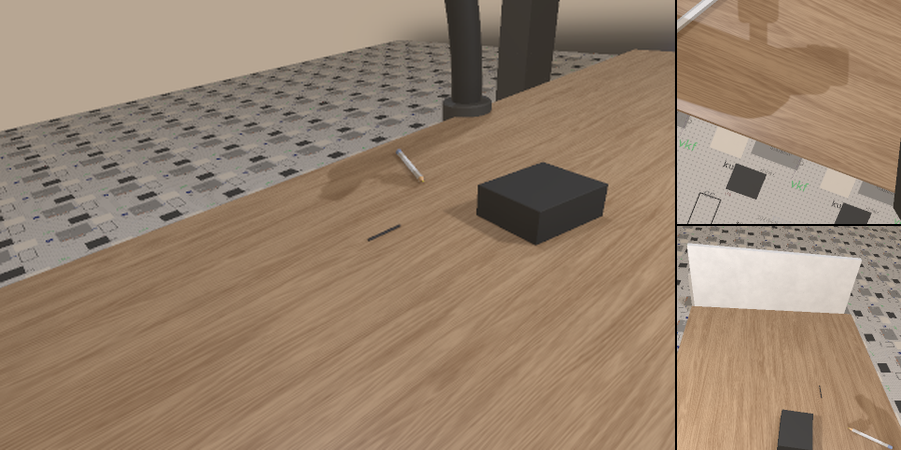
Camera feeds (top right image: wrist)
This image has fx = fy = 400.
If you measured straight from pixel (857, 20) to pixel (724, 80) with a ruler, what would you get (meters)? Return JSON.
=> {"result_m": 0.139}
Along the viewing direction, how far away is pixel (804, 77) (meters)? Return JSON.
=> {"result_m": 0.384}
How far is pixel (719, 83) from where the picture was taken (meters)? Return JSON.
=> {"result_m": 0.370}
